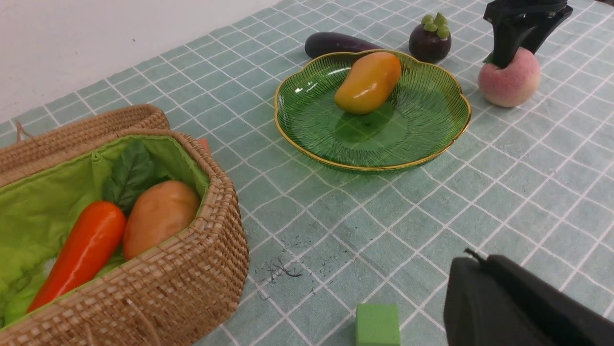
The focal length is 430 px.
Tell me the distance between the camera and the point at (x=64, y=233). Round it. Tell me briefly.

The camera is 40 cm from the point at (x=64, y=233).

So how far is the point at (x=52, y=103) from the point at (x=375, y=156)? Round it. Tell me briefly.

About 45 cm apart.

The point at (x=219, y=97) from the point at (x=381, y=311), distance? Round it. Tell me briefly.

Just about 38 cm.

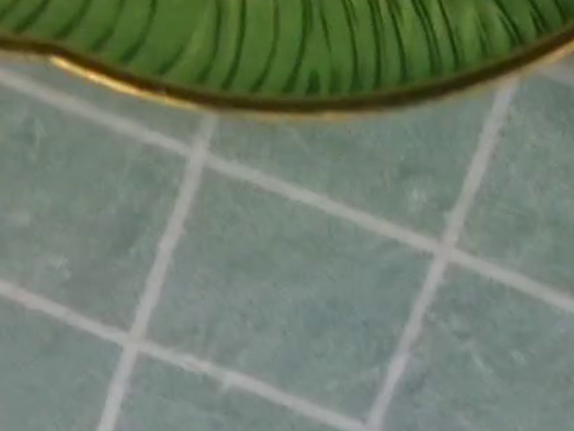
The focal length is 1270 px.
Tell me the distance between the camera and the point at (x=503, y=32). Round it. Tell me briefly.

The camera is 20 cm from the point at (x=503, y=32).

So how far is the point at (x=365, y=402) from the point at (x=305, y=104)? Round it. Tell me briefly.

About 7 cm apart.

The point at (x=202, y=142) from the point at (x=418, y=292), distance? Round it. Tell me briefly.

Just about 5 cm.

